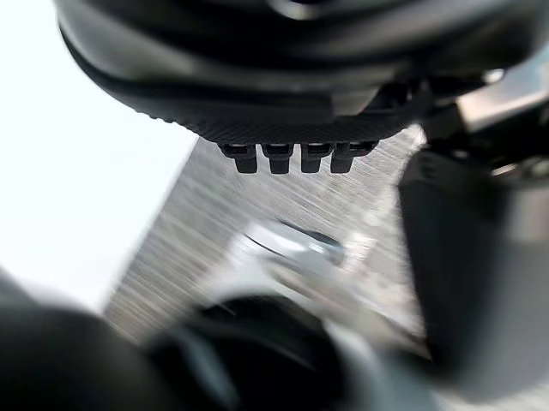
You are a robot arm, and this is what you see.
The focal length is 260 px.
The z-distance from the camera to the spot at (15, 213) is 13.5 inches.
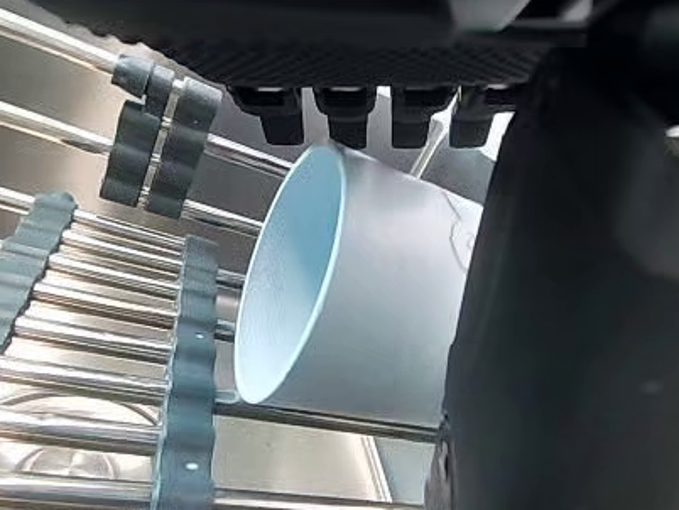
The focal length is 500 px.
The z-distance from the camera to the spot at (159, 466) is 4.8 inches.
